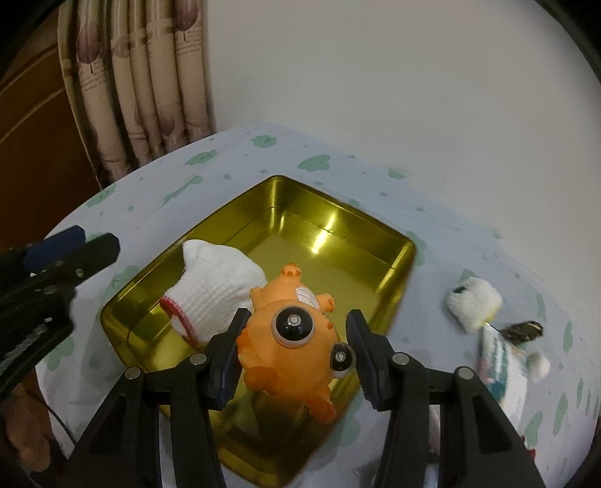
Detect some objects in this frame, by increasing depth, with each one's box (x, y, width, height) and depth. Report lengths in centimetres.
1. white plush toy: [159, 240, 108, 106], 15.8 cm
2. white plush toy: [446, 277, 57, 56], 18.2 cm
3. gold metal tray: [101, 176, 315, 312], 25.1 cm

